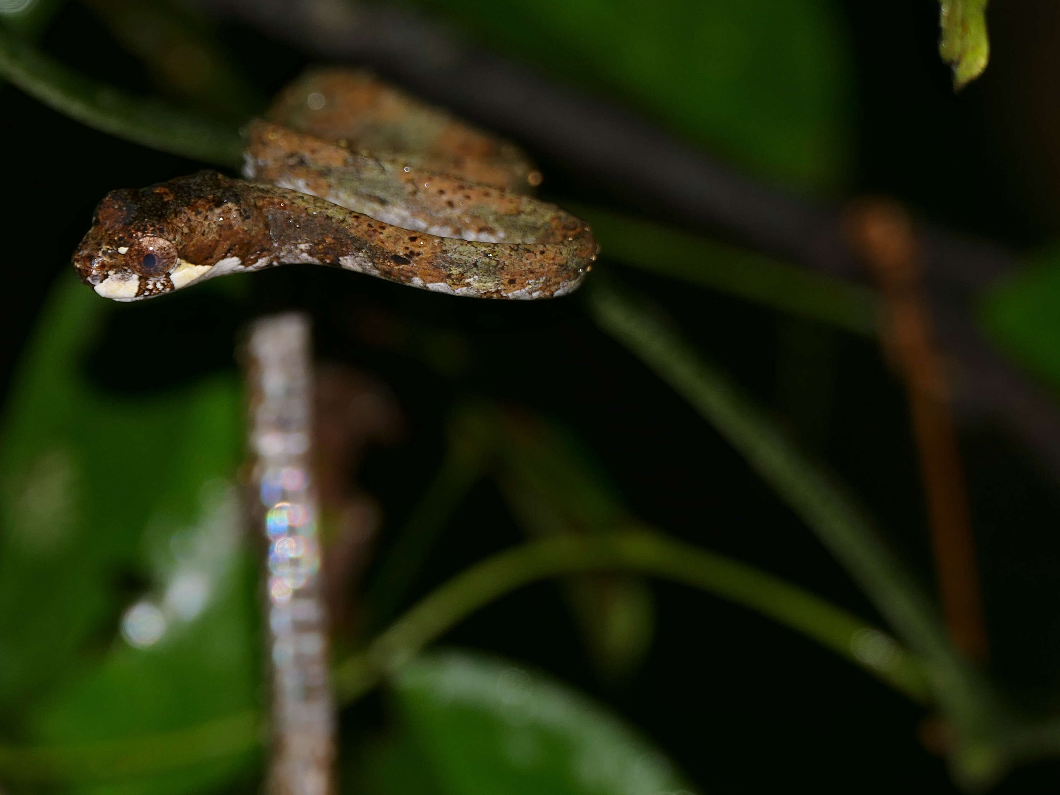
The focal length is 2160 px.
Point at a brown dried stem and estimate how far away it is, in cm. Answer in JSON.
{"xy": [925, 406], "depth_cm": 24.6}
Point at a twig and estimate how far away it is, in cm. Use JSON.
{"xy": [517, 97], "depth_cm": 24.4}
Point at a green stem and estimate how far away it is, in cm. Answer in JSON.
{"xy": [446, 619], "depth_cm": 20.5}
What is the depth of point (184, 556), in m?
0.201
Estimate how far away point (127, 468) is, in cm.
20.4
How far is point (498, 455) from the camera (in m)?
0.225
